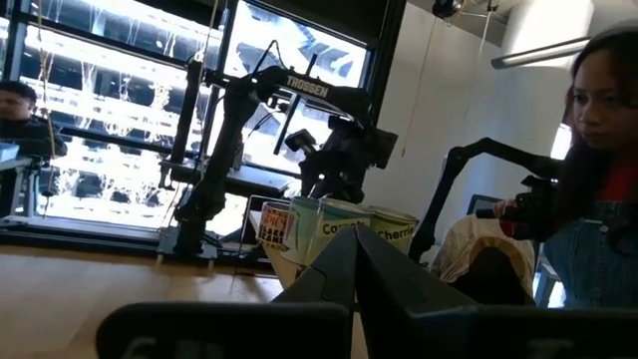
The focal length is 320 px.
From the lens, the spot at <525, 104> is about 2.81 m away.
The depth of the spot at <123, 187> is 2.50 m.
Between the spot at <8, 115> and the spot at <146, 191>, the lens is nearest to the spot at <8, 115>.
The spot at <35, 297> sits 0.47 m from the camera.
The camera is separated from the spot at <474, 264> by 1.70 m.
